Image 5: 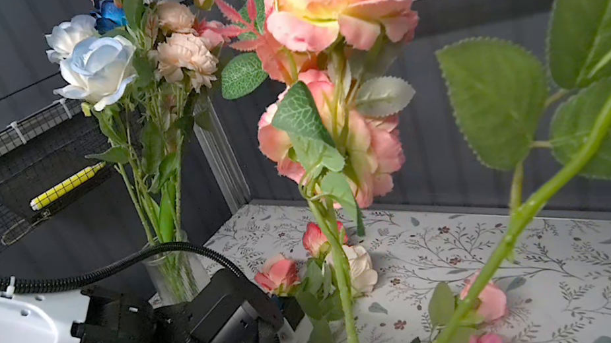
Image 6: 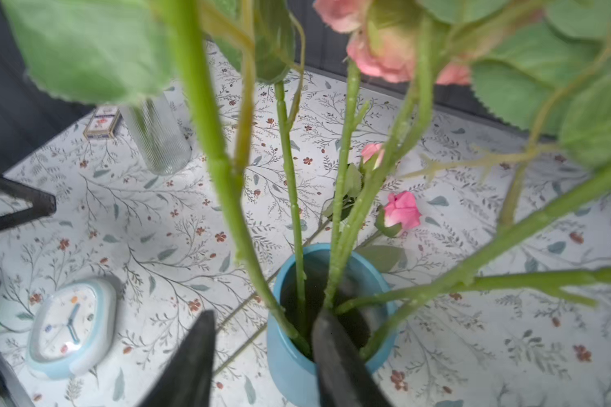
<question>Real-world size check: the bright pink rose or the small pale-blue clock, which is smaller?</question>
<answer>the bright pink rose</answer>
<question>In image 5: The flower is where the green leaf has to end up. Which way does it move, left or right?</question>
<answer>left</answer>
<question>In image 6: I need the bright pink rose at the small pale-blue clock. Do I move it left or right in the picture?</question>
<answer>left</answer>
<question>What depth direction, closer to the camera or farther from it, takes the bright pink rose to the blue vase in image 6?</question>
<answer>closer</answer>
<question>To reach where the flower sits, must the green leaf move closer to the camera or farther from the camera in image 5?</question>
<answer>farther</answer>
